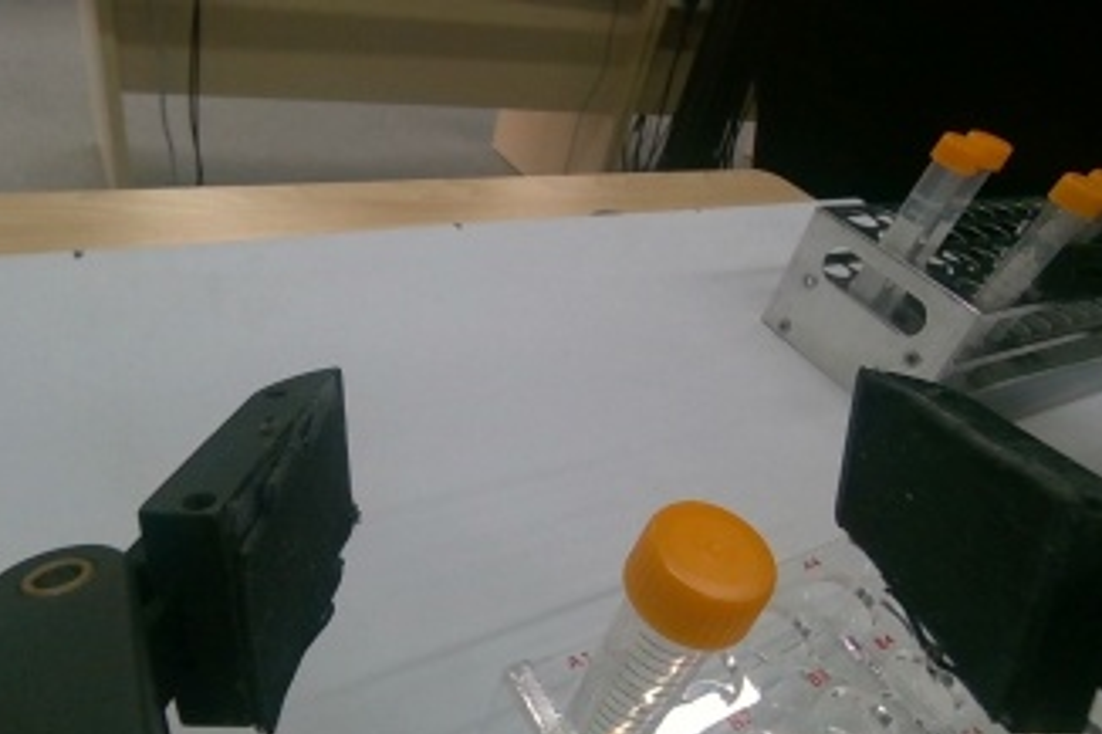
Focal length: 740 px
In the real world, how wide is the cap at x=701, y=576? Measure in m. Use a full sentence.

The real-world width of the cap at x=701, y=576 is close to 0.020 m.

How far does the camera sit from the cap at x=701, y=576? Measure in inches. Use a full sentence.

From the lens, the cap at x=701, y=576 is about 4.2 in away.

